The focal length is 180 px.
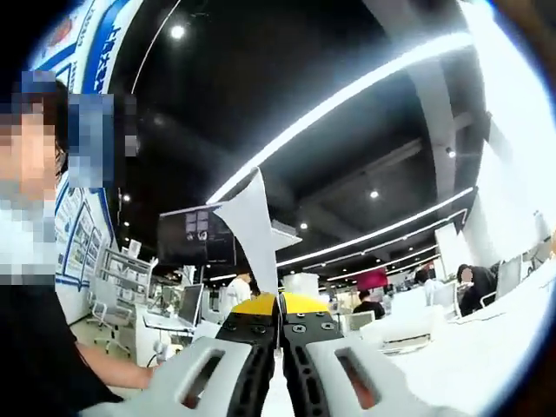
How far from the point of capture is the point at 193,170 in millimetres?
2684

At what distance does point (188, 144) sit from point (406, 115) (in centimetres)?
309.5

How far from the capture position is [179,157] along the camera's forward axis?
2457 mm

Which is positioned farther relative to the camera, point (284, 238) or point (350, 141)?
point (284, 238)

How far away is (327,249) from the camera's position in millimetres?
4656

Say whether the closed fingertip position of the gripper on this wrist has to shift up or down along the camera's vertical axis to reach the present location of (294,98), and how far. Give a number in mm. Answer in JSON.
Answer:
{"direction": "up", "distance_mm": 1393}

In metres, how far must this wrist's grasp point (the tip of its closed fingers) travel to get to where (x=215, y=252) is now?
0.882

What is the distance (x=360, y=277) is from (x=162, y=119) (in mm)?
4067

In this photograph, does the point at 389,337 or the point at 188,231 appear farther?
the point at 188,231

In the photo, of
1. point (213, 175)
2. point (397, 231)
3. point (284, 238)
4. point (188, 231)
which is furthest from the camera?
point (397, 231)

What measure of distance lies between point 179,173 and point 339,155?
2.562 metres

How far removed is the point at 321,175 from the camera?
2824 millimetres

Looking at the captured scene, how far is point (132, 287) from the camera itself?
3.213m

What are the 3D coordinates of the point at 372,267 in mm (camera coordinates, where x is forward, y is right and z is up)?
(5726, 3355, -1997)

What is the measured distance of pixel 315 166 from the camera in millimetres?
2698

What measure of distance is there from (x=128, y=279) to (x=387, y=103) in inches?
235.96

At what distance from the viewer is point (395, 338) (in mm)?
561

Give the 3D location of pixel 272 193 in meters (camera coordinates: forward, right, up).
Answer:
(3.166, -0.105, 0.313)

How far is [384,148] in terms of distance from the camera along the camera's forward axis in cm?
228.7

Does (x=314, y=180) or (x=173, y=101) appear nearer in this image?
(x=173, y=101)

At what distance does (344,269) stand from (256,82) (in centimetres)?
602.7

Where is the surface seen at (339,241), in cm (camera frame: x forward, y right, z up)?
(452.8, 157.7, -79.4)

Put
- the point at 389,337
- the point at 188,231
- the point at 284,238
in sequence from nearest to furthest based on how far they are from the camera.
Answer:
the point at 389,337
the point at 188,231
the point at 284,238

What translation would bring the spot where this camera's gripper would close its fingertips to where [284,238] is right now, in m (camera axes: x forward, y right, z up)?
(3.519, 0.111, -0.489)

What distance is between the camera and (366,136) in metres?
2.189

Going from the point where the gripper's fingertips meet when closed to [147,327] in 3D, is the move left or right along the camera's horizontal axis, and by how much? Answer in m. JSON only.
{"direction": "left", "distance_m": 0.582}

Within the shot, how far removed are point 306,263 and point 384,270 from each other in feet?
9.946
